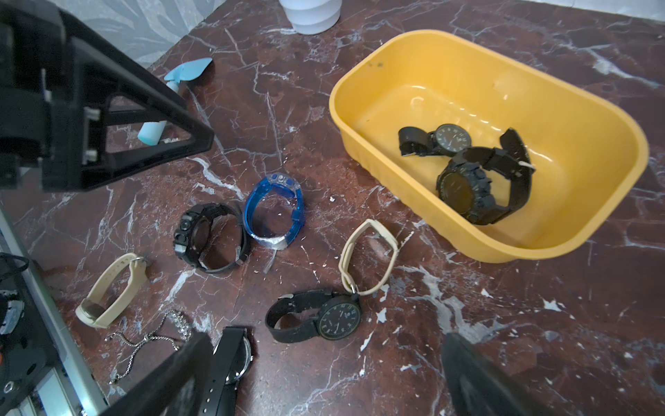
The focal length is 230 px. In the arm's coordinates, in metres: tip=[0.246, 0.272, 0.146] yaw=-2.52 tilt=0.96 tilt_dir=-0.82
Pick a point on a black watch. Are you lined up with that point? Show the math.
Black watch: at (462, 182)
Going straight down, the gripper lands at: (352, 343)
Offset right in the picture: about 0.109 m
Offset up in the picture: about 0.119 m
Picture right, in the arm's axes = (cos(yaw), sin(yaw)) = (cos(-2.52), sin(-2.52)) = (-0.813, -0.582)
Picture up, in the arm's axes = (-sin(yaw), cos(yaw)) = (0.582, -0.813)
Move = offset right * picture right + offset up * picture up = 0.109 * (-0.813, -0.582) + 0.119 * (0.582, -0.813) = (-0.019, -0.160) m
New position = tip + move = (0.246, 0.272) + (-0.019, -0.160) = (0.227, 0.112) m
Length of the move = sqrt((-0.019)^2 + (-0.160)^2) = 0.161 m
Lined up (within 0.02 m)? 0.161 >= 0.02, so no
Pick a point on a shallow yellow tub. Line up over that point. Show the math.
Shallow yellow tub: at (430, 80)
Going straight down, the gripper lands at: (352, 343)
Offset right in the picture: about 0.116 m
Offset up in the picture: about 0.279 m
Picture right, in the arm's axes = (cos(yaw), sin(yaw)) = (cos(-2.52), sin(-2.52)) = (-0.813, -0.582)
Picture up, in the arm's axes = (-sin(yaw), cos(yaw)) = (0.582, -0.813)
Move = offset right * picture right + offset up * picture up = 0.116 * (-0.813, -0.582) + 0.279 * (0.582, -0.813) = (0.068, -0.294) m
New position = tip + move = (0.246, 0.272) + (0.068, -0.294) = (0.314, -0.022) m
Length of the move = sqrt(0.068^2 + (-0.294)^2) = 0.302 m
Already lined up (within 0.02 m)? 0.302 >= 0.02, so no
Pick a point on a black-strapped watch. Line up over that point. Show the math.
Black-strapped watch: at (336, 321)
Going straight down, the gripper lands at: (352, 343)
Offset right in the picture: about -0.011 m
Offset up in the picture: about 0.015 m
Picture right, in the arm's axes = (cos(yaw), sin(yaw)) = (cos(-2.52), sin(-2.52)) = (-0.813, -0.582)
Picture up, in the arm's axes = (-sin(yaw), cos(yaw)) = (0.582, -0.813)
Move = offset right * picture right + offset up * picture up = -0.011 * (-0.813, -0.582) + 0.015 * (0.582, -0.813) = (0.018, -0.006) m
New position = tip + move = (0.246, 0.272) + (0.018, -0.006) = (0.264, 0.266) m
Length of the move = sqrt(0.018^2 + (-0.006)^2) = 0.019 m
Already lined up (within 0.02 m)? 0.019 < 0.02, so yes
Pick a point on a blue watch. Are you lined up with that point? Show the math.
Blue watch: at (280, 182)
Going straight down, the gripper lands at: (352, 343)
Offset right in the picture: about -0.069 m
Offset up in the picture: about 0.144 m
Picture right, in the arm's axes = (cos(yaw), sin(yaw)) = (cos(-2.52), sin(-2.52)) = (-0.813, -0.582)
Picture up, in the arm's axes = (-sin(yaw), cos(yaw)) = (0.582, -0.813)
Move = offset right * picture right + offset up * picture up = -0.069 * (-0.813, -0.582) + 0.144 * (0.582, -0.813) = (0.140, -0.077) m
New position = tip + move = (0.246, 0.272) + (0.140, -0.077) = (0.386, 0.195) m
Length of the move = sqrt(0.140^2 + (-0.077)^2) = 0.160 m
Lined up (within 0.02 m)? 0.160 >= 0.02, so no
